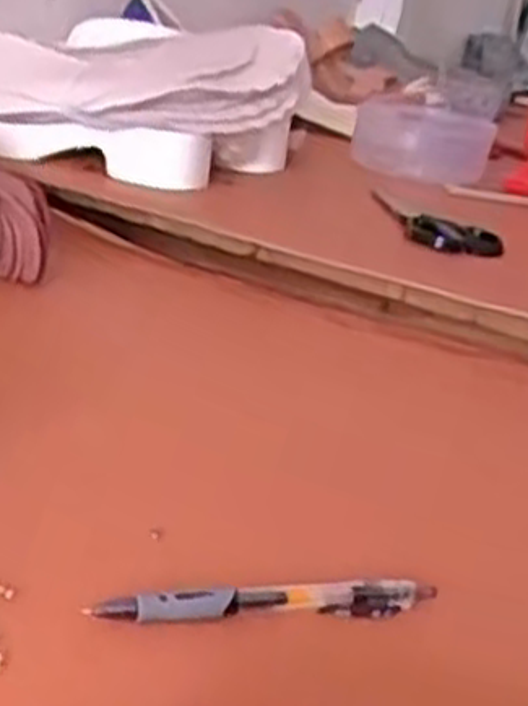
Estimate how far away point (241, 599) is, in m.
0.418
